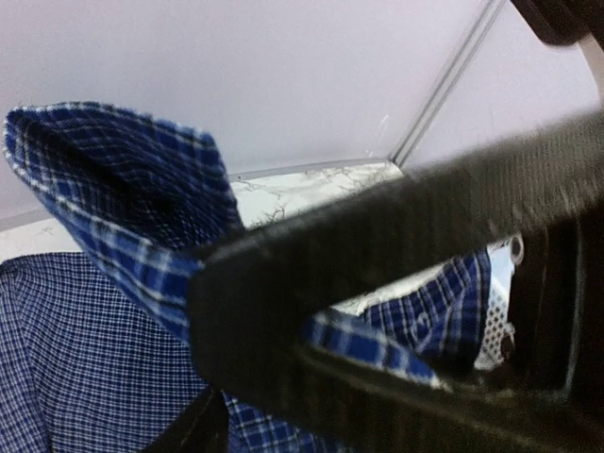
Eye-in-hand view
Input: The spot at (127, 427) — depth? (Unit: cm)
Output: About 19.5 cm from the camera.
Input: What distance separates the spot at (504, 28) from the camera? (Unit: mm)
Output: The depth is 433 mm.
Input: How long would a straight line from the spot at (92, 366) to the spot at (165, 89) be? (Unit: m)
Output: Around 0.286 m.
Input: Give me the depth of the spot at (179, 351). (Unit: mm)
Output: Close to 255 mm.
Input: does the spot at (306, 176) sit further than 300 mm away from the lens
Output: Yes.
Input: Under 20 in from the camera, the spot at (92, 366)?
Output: Yes.
